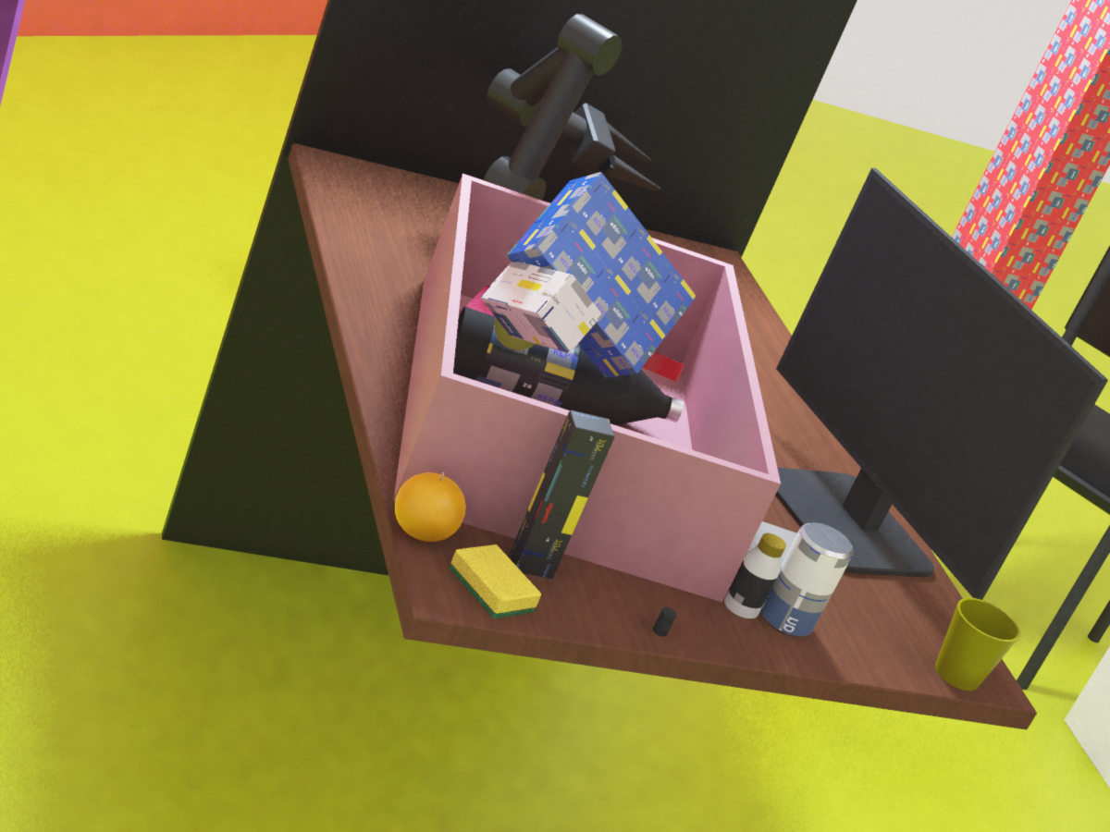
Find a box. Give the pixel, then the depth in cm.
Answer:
[541, 306], 215.2 cm

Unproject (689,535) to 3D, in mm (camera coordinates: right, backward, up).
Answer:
(153, -2102, -136)

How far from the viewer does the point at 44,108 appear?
4.553 m

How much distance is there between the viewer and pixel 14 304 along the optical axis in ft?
12.150

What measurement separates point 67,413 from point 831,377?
1.598m

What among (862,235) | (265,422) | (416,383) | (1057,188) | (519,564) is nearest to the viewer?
(519,564)

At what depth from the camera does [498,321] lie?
7.549 feet

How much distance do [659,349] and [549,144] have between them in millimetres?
333

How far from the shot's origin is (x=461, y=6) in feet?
9.200

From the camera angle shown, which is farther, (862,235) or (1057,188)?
(1057,188)

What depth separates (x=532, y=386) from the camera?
235.8 cm

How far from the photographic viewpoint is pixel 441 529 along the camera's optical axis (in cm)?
199.9

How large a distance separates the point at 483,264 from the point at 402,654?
0.871 metres

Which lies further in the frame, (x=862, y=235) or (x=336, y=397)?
(x=336, y=397)

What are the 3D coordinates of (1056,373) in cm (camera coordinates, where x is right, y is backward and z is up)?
(57.5, -211.9, 4.8)

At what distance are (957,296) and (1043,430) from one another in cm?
22.8

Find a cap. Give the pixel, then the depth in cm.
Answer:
(664, 621), 202.9 cm

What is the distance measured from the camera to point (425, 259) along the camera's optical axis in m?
2.668

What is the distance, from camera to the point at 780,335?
2.899m
